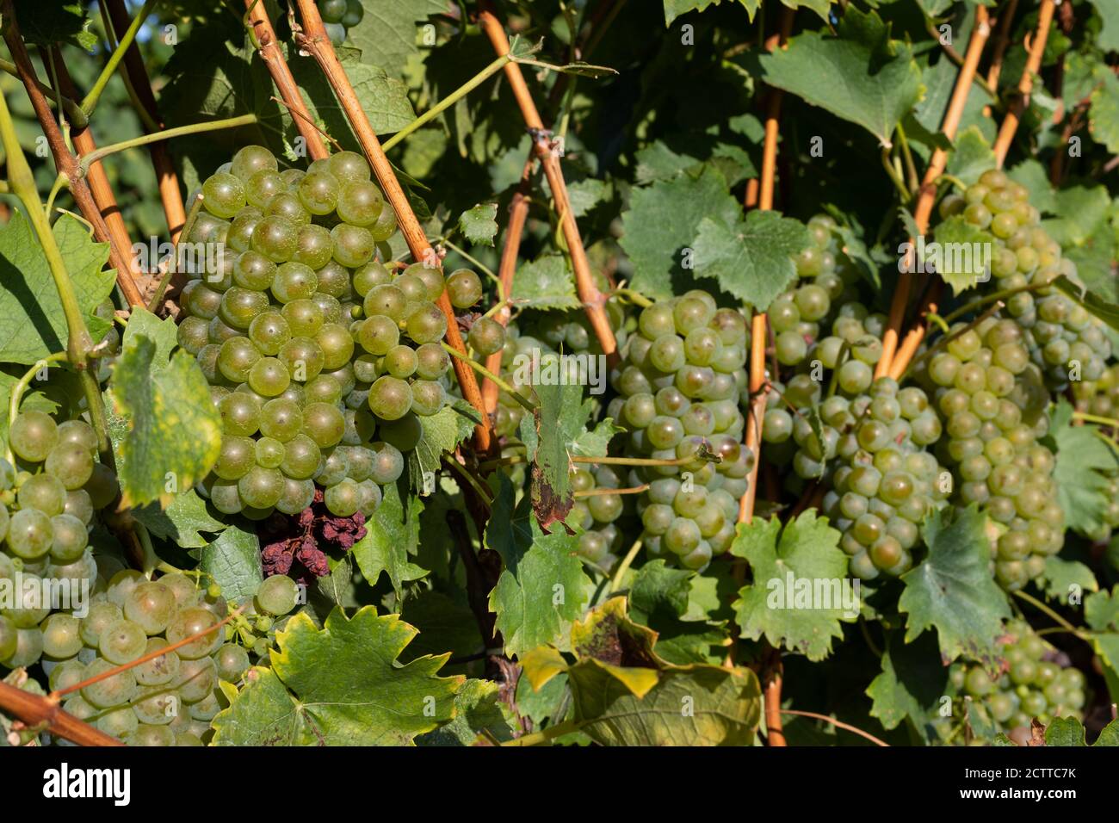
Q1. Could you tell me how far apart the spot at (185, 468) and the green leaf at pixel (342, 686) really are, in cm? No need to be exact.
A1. Best guess: 11 centimeters.

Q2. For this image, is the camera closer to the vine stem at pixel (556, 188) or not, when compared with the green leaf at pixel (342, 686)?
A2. nope

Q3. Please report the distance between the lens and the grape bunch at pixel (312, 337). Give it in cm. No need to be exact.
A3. The camera is 52 centimeters from the grape bunch at pixel (312, 337).

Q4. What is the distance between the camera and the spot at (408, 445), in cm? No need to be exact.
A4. Roughly 55 centimeters.

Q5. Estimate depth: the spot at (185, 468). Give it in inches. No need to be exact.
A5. Roughly 18 inches.

